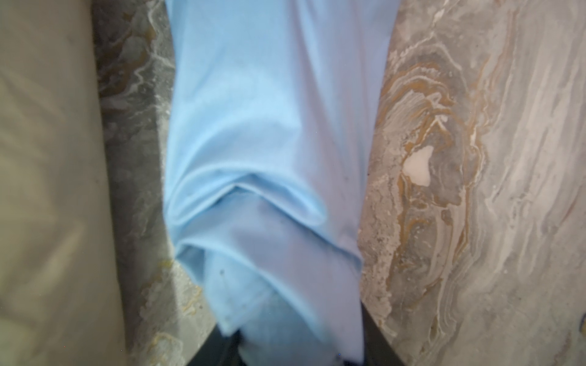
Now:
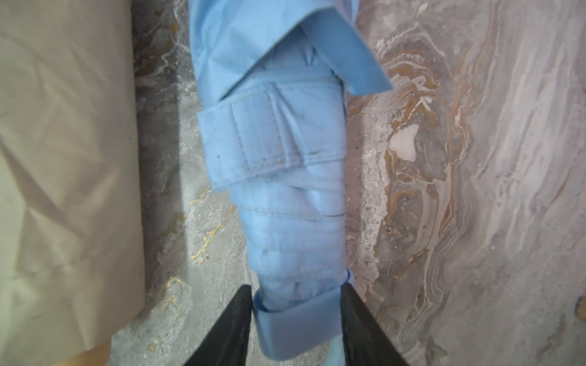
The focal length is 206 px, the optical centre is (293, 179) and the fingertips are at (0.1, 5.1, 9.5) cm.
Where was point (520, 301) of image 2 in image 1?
[530, 322]
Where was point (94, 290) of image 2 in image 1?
out of view
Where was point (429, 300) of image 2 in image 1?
[442, 330]
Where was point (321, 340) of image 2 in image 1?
out of view
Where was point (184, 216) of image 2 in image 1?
[171, 262]
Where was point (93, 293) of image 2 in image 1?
out of view
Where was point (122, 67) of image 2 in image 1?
[81, 91]
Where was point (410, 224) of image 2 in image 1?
[423, 253]
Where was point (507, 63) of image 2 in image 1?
[523, 77]
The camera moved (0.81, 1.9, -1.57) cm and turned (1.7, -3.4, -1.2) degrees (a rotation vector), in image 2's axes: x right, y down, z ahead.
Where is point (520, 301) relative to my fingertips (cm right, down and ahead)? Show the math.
Match in image 1: (530, 322)
Lens distortion: small
Corrected for the turn = (530, 322) rotated by (-1.7, 3.4, 1.2) degrees = (563, 348)
Shift in y = 348 − 301 = 47 px
Pixels from centre = 348 − 179 = 169 px
Depth = (focal length × move down − pixels from centre × move ahead) ÷ shift = (206 × 1.9 − 169 × (-1.57)) ÷ 47 = (391.4 − (-265.33)) ÷ 47 = 656.73 ÷ 47 = 14.0 cm
Right of the camera ≈ 15.5 cm
Down from the camera ≈ 7.8 cm
Offset = (right, down, depth) − fingertips = (15.5, 7.8, 14.0) − (0.1, 5.1, 9.5) = (15.4, 2.7, 4.5) cm
Is that point where the fingertips would close? no
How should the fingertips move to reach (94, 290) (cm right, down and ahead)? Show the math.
Match in image 1: out of view, so can't triangulate
Depth by eye ≈ 7.9 cm
Right of the camera ≈ -7.6 cm
Down from the camera ≈ 4.0 cm
Offset = (right, down, depth) − fingertips = (-7.6, 4.0, 7.9) − (0.1, 5.1, 9.5) = (-7.7, -1.1, -1.6) cm
Is that point where the fingertips would close? no
